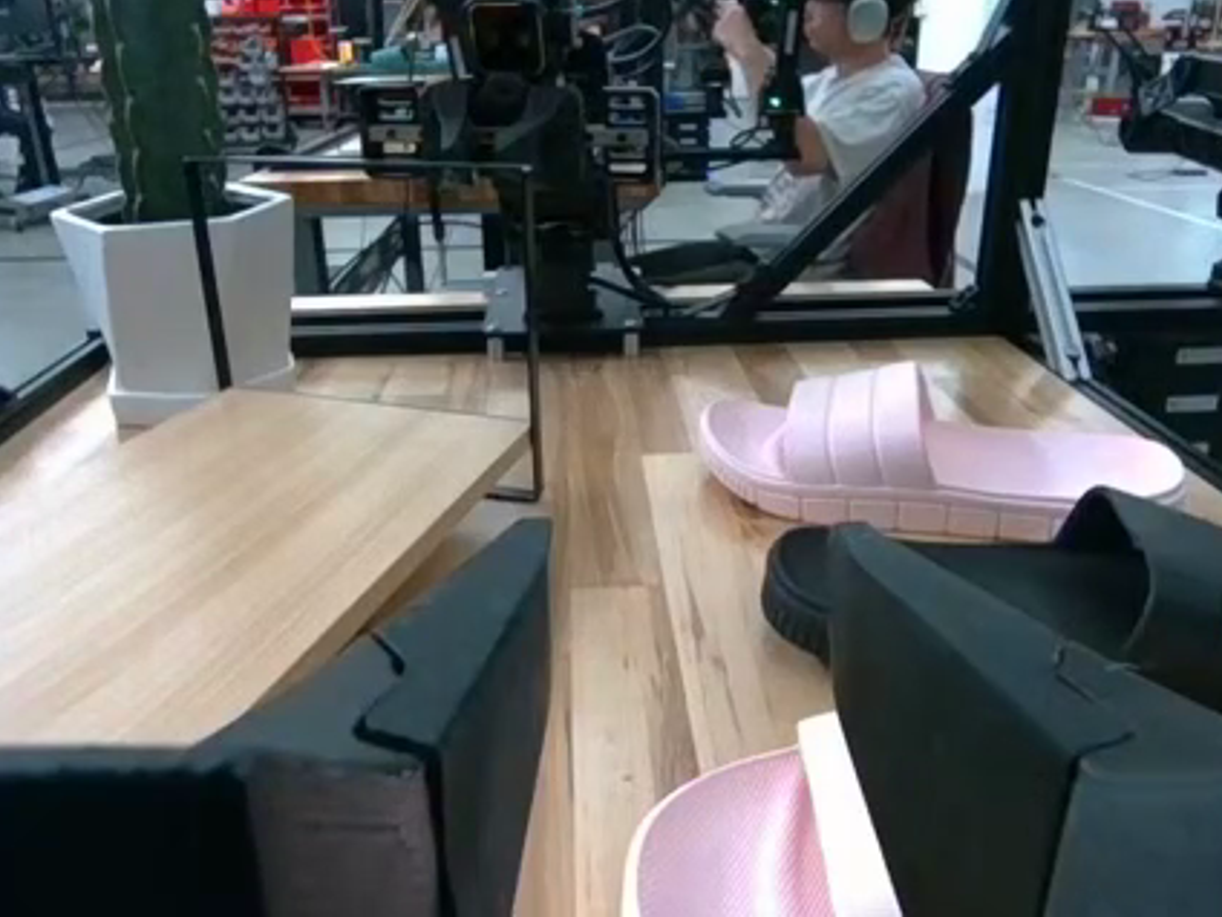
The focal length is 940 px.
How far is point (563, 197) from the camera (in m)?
0.732
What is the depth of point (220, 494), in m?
0.443
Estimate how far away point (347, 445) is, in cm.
49.0
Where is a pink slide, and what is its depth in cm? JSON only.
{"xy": [848, 457], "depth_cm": 47.5}
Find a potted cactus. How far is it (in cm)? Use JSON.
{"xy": [125, 229], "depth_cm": 55.8}
